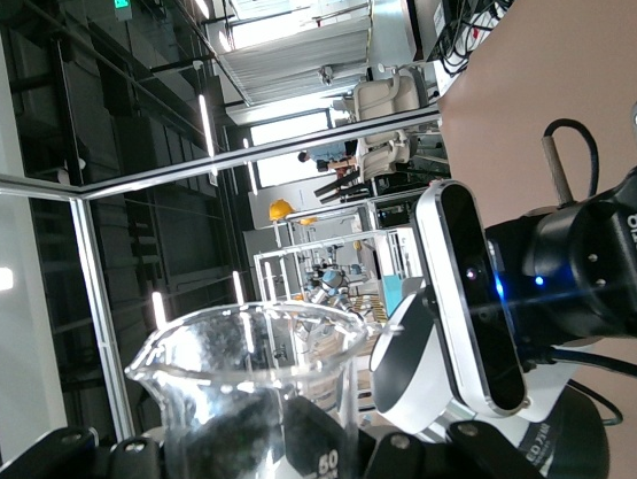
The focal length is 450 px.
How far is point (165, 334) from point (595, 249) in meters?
0.177

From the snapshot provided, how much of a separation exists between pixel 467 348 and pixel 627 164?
0.484 metres

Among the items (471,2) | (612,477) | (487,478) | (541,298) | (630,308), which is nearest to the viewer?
(487,478)

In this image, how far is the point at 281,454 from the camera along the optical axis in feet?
0.314

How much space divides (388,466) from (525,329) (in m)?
0.137

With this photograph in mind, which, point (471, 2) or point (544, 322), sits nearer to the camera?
point (544, 322)

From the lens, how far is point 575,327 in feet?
0.660

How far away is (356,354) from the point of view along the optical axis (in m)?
0.109

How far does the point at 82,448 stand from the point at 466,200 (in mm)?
173

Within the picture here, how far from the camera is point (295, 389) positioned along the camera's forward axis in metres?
0.098

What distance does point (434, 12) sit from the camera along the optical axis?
3.361 ft

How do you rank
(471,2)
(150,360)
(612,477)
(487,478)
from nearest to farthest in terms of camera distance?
(487,478), (150,360), (612,477), (471,2)

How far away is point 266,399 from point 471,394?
4.98 inches

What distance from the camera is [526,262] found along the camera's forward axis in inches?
8.74

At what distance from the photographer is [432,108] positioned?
4.223 feet

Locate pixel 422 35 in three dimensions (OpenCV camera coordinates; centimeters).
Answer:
(27.5, -54.0, 116.9)

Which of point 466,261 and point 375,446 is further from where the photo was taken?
point 466,261

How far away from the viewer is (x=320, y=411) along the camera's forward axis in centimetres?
10.2

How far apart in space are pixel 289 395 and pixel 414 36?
1288 millimetres

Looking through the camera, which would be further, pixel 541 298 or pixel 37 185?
pixel 37 185

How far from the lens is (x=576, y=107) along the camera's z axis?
62.0 centimetres

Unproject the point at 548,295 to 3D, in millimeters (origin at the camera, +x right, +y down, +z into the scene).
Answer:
(106, 26, 206)

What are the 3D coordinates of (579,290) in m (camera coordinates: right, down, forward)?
(0.111, 0.022, 0.190)
